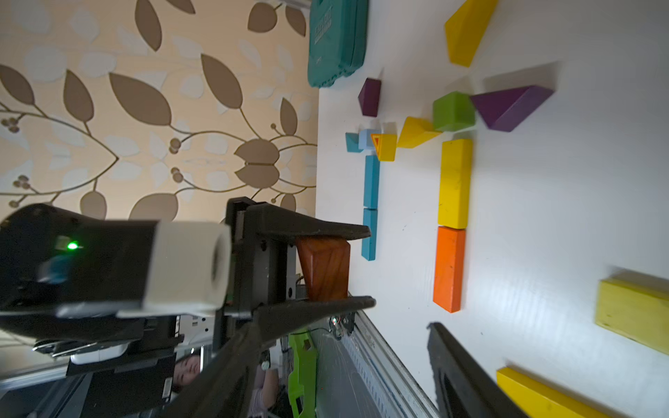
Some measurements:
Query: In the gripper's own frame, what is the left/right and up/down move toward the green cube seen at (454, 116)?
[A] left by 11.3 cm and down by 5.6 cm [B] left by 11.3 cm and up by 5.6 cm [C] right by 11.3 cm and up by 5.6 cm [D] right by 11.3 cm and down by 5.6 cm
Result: C
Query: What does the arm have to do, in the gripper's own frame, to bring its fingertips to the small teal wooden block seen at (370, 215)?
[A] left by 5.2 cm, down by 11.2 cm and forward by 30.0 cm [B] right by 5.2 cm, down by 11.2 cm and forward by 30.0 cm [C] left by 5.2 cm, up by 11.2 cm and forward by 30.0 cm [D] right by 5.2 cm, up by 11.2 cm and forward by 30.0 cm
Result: B
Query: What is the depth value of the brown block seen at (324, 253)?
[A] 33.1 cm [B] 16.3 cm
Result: B
